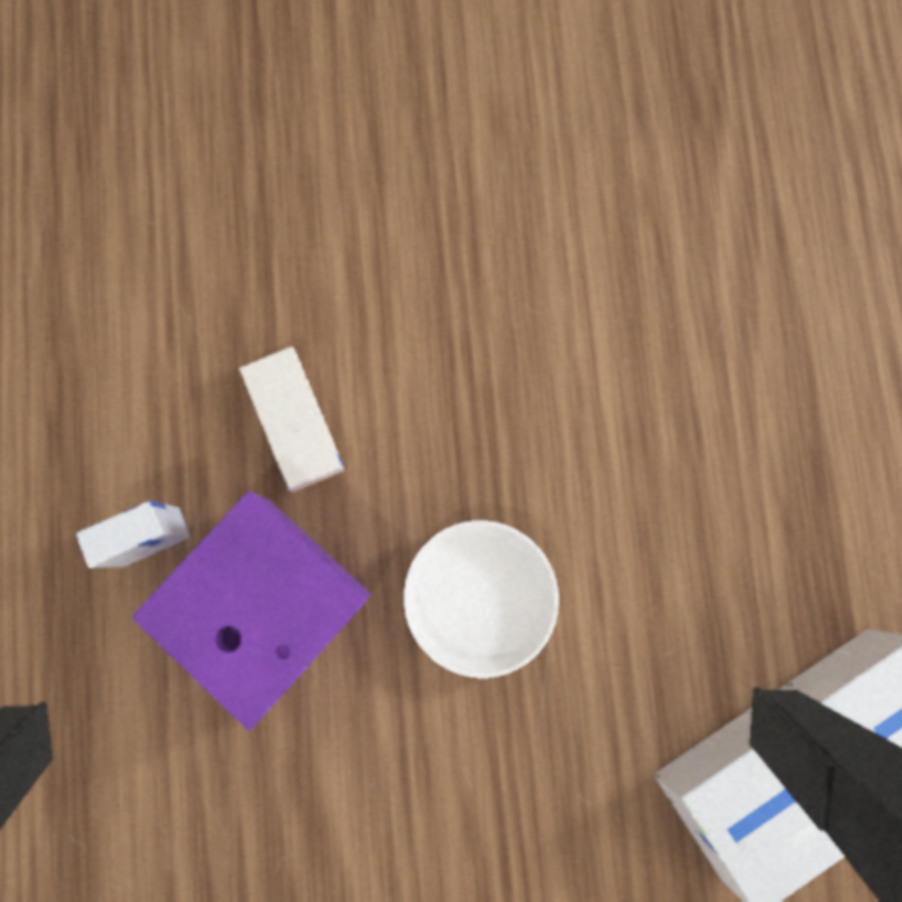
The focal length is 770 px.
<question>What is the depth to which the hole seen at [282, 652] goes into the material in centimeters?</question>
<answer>0.4</answer>
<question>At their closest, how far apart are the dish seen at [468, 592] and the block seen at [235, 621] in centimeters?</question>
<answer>2.0</answer>
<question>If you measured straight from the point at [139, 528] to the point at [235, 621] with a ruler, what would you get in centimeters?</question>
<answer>7.3</answer>
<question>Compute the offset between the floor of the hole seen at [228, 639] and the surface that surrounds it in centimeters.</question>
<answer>1.6</answer>
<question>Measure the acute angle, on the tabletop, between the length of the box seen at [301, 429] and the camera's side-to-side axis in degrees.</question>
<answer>66</answer>
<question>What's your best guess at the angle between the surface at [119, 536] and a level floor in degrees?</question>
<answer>0</answer>
